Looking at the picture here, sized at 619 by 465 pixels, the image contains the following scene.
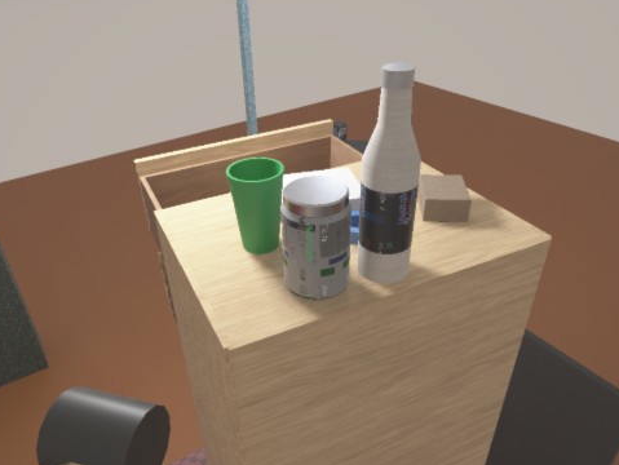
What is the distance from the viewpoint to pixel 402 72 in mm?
477

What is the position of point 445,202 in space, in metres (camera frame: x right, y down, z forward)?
(0.176, -0.039, 0.681)

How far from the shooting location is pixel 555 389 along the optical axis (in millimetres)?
1264

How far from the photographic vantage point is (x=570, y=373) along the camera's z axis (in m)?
1.213

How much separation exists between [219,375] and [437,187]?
1.246 feet

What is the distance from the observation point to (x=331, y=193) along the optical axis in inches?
20.29

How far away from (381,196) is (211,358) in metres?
0.273

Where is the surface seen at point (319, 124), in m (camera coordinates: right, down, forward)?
(0.020, -0.221, 1.061)

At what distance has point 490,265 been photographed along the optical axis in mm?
627

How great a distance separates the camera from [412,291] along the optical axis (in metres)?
0.583

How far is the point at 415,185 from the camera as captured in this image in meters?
0.533

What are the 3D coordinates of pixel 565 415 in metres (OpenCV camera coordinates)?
(0.617, 0.443, 1.262)

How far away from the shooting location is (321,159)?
109.3 centimetres

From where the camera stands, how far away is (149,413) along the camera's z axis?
322 mm
